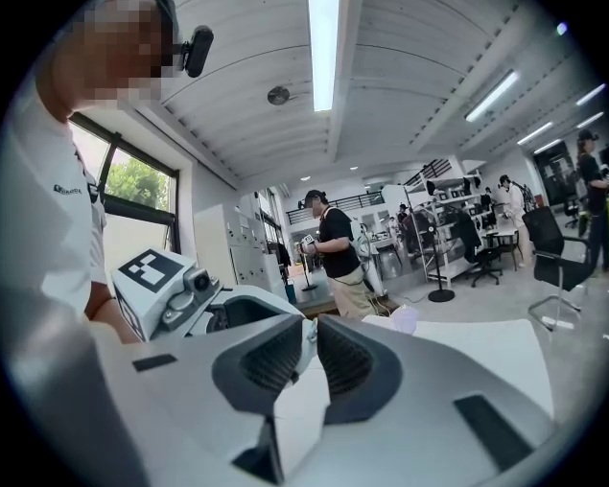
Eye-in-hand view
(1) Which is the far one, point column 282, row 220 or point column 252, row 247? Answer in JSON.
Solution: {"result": "point column 282, row 220"}
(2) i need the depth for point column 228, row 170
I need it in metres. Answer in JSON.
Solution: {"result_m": 2.27}
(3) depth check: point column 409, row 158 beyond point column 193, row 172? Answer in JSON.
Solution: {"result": true}
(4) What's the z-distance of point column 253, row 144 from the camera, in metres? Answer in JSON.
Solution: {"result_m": 1.88}
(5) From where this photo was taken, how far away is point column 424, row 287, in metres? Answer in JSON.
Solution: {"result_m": 2.17}
